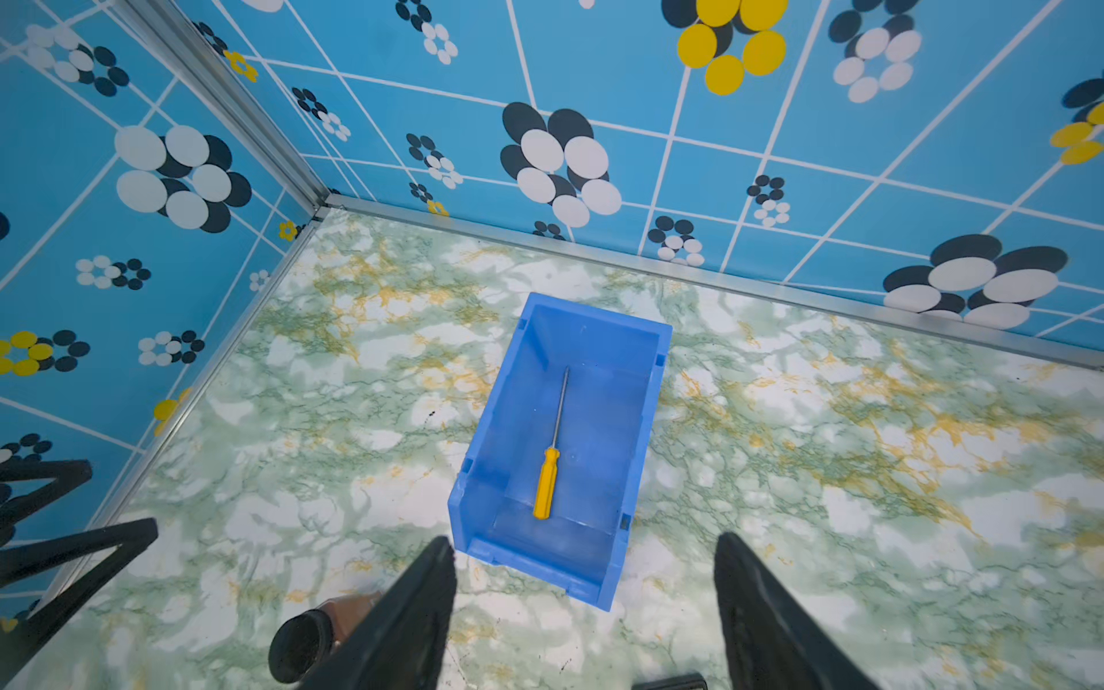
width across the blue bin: 5.9 inches.
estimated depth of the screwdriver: 16.6 inches.
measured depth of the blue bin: 15.1 inches.
